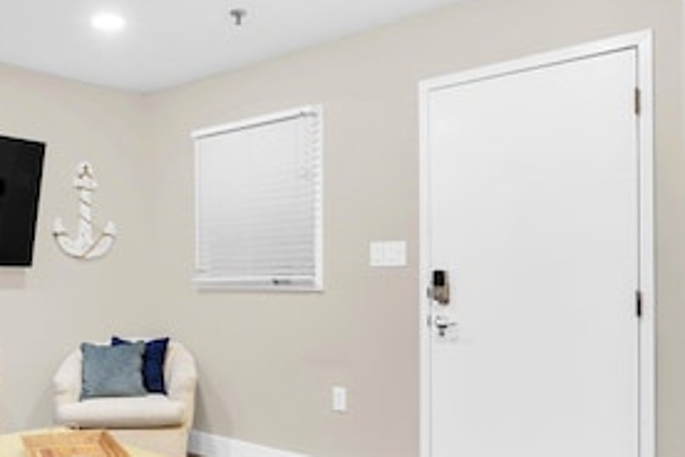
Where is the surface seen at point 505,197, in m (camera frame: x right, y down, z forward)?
(0.69, -0.13, 3.31)

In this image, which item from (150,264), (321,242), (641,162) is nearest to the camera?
(641,162)

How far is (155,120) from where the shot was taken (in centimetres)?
486

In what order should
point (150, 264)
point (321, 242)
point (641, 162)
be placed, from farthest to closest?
point (150, 264) → point (321, 242) → point (641, 162)

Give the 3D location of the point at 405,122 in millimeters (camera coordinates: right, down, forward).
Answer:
(285, -510, 3648)

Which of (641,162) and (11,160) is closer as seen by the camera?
(641,162)

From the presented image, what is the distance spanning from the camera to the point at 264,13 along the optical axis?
11.5 ft

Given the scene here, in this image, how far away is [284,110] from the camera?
4111 mm

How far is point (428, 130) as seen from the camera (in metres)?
3.56

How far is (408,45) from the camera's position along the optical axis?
367 centimetres

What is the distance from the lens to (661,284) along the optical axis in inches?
115

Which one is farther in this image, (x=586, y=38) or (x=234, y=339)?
(x=234, y=339)

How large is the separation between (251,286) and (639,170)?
2135 mm

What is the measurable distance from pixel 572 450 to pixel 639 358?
0.48 m

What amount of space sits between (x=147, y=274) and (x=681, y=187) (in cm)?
326

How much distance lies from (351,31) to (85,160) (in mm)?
1898

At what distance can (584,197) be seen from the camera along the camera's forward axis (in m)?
3.12

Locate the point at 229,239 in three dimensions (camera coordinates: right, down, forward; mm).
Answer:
(-716, 76, 4349)

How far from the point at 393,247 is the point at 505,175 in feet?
2.12

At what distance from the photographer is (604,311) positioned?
9.97 feet

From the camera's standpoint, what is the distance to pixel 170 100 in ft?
15.7

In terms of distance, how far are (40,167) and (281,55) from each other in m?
1.59

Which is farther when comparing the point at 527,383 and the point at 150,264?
the point at 150,264
